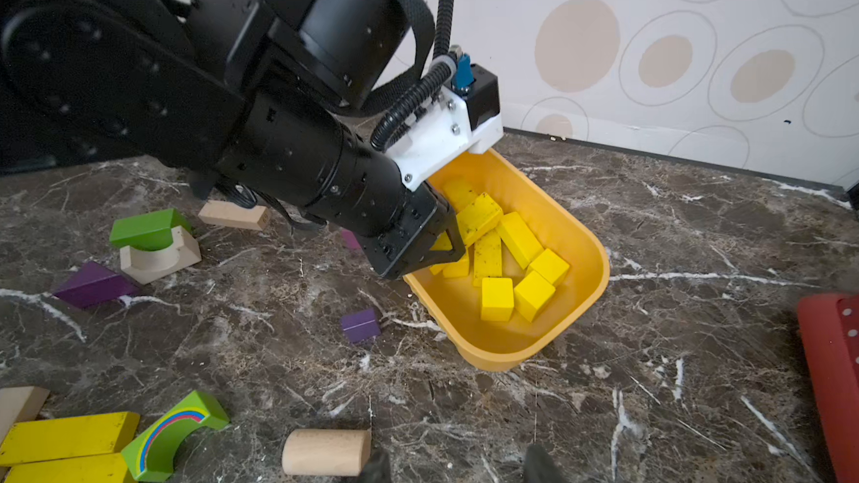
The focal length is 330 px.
[request] If every pixel's x is replaced by the image width minus x, which side of the green arch at (166,439) does the wooden cylinder at (326,451) land on, left or right? Format: JSON
[reply] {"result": "left"}
[request] Which has fewer pixel columns between it and the image's left edge: the wooden cylinder at (326,451) or the green arch at (166,439)? Format: JSON
[reply] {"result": "the green arch"}
